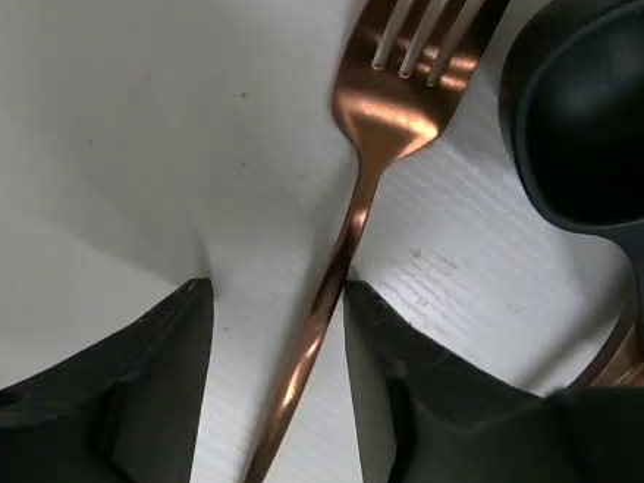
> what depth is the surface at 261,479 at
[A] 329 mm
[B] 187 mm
[B] 187 mm
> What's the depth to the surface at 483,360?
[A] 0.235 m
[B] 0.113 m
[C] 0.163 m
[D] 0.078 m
[C] 0.163 m
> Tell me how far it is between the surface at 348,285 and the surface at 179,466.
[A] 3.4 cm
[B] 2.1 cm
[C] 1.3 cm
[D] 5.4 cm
[D] 5.4 cm
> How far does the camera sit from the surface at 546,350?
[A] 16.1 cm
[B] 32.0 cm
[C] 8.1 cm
[A] 16.1 cm
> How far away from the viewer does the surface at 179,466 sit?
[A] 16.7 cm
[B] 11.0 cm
[B] 11.0 cm
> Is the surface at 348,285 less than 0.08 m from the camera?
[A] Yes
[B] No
[B] No
